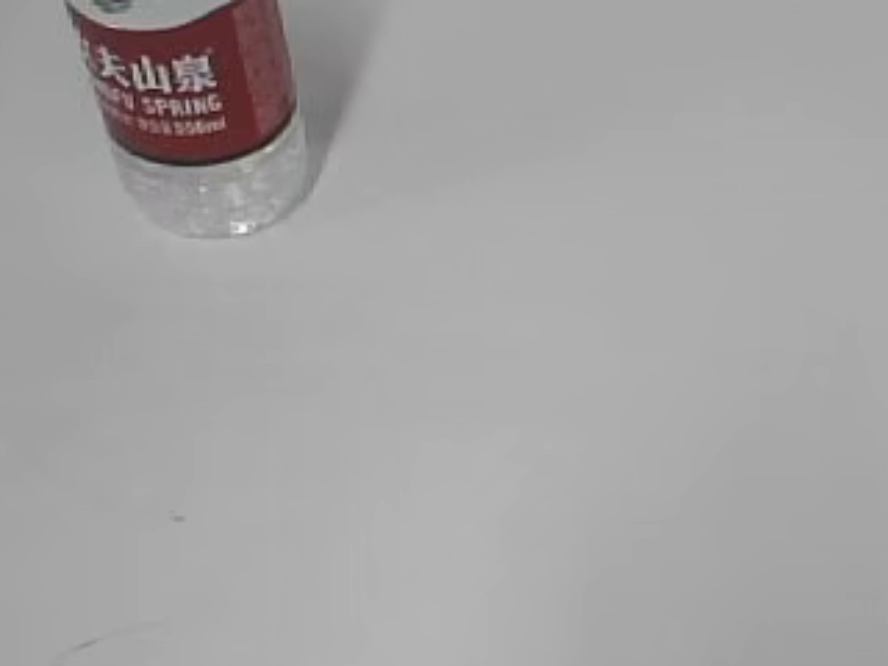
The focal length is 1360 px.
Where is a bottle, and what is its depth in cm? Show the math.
Position in the image: (173, 4)
Endpoints: (92, 85), (285, 32)
Size in pixels = sqrt((285 - 92)^2 + (85 - 32)^2) = 200 px
Real size: about 6.1 cm
Distance = focal length * real size / size in pixels = 1360 * 6.1 / 200 = 41.5 cm
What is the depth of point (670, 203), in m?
0.494
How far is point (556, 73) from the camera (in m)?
0.535
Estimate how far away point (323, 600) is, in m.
0.389
